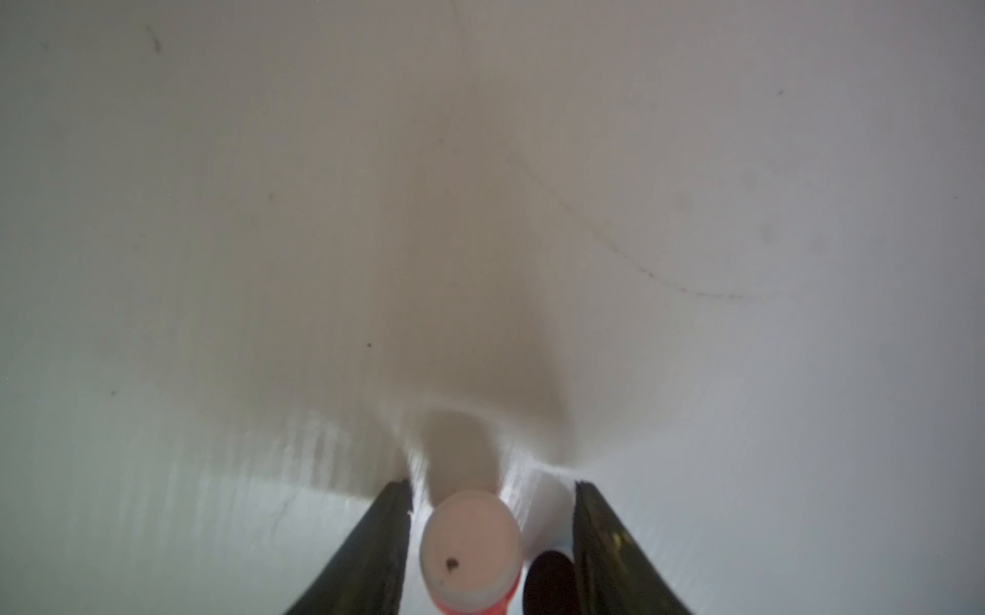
Tell the distance of the fingers tips to the red stamp near (x=470, y=554). Around 1.4 cm.
